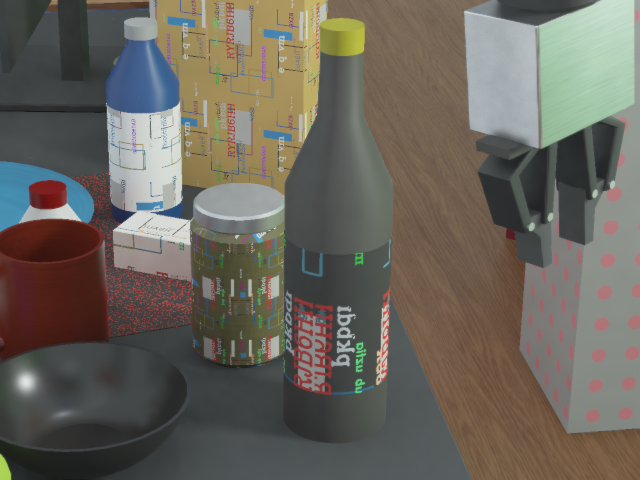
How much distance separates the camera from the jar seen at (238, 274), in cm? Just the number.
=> 121
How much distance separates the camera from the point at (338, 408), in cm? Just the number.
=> 114
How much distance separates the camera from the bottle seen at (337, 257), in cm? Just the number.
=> 109
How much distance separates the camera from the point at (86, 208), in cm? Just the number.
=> 148
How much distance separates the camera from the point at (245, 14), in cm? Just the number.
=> 149
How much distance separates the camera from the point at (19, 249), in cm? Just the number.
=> 124
